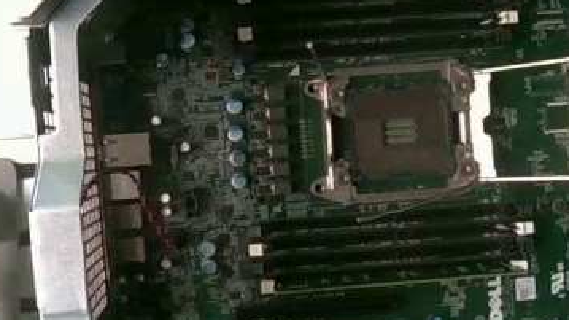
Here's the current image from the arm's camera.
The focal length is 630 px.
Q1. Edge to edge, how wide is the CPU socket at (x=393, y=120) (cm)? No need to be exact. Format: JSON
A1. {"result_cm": 8}

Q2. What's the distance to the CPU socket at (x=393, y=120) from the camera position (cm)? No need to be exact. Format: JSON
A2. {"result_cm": 35}

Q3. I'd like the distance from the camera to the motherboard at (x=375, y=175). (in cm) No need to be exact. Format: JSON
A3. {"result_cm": 35}

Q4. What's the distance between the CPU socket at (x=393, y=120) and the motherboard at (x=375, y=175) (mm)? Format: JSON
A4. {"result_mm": 33}

